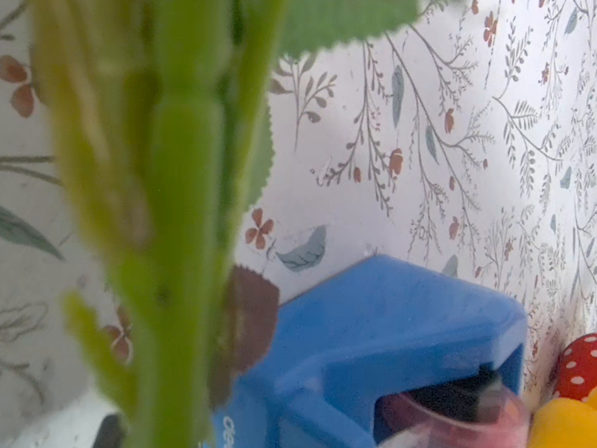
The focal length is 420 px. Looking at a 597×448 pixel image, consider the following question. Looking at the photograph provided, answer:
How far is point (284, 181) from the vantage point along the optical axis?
0.469 feet

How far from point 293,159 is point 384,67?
62 mm

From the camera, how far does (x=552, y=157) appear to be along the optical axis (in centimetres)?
38.9

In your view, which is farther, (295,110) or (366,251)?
(366,251)

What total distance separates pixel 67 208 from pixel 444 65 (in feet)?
0.628

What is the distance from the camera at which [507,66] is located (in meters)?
0.287

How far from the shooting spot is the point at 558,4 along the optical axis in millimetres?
345

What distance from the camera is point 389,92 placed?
0.187 metres

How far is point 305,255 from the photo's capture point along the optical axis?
0.158 metres

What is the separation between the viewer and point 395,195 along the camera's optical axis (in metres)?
0.202

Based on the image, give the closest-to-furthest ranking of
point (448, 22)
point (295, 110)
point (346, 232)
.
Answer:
1. point (295, 110)
2. point (346, 232)
3. point (448, 22)

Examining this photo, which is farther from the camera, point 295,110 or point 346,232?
point 346,232

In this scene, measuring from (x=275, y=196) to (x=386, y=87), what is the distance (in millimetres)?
73

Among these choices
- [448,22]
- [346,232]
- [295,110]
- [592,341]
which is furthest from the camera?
[592,341]

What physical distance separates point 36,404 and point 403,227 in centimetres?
16.7

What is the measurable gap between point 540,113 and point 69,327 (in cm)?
34.2

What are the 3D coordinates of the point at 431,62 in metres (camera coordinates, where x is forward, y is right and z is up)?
(0.212, 0.054, 0.067)

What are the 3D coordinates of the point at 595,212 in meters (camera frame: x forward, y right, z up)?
(0.525, 0.266, 0.014)

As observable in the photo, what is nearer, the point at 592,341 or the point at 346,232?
the point at 346,232

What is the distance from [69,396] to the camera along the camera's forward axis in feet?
0.296

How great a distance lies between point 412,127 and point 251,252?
0.106 m

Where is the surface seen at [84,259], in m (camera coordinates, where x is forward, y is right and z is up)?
(0.089, -0.049, -0.008)

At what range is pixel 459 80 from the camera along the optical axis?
0.239 meters
